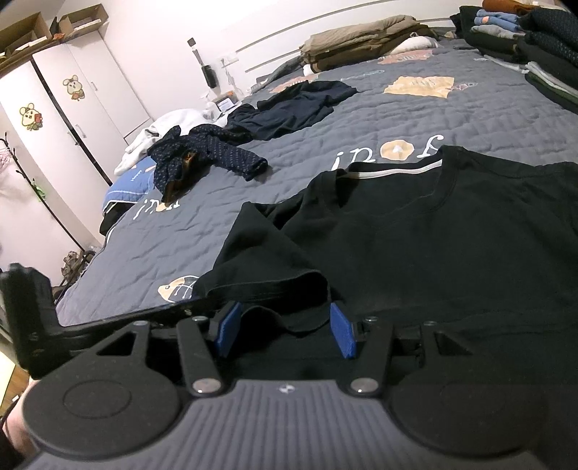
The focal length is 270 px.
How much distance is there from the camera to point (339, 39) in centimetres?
100.5

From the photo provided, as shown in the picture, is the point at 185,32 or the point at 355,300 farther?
the point at 185,32

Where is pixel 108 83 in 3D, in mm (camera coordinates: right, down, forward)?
(-1543, -1397, 1663)

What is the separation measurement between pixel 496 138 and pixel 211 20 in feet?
6.401

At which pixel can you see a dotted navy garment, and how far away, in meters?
(206, 152), 0.652 meters

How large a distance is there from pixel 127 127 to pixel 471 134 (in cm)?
243.7

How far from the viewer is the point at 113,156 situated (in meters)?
1.786

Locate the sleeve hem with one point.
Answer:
(267,286)

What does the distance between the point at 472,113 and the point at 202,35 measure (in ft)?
6.319

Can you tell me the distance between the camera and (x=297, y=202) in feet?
1.178

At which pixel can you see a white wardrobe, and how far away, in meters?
(72, 109), 1.393 meters

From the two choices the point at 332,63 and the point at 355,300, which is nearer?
the point at 355,300

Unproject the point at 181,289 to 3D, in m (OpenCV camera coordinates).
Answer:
(-0.149, 0.066, 0.362)

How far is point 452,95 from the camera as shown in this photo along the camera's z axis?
18.78 inches

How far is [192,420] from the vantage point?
0.143ft

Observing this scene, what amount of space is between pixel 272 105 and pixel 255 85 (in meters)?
0.879

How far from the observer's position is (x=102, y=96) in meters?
1.625

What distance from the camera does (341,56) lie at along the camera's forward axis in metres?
1.050

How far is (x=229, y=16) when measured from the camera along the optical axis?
1312 mm

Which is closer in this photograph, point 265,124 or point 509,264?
point 509,264

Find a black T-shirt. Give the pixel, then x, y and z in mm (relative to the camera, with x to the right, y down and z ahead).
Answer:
[452, 235], at (166, -8, 233)
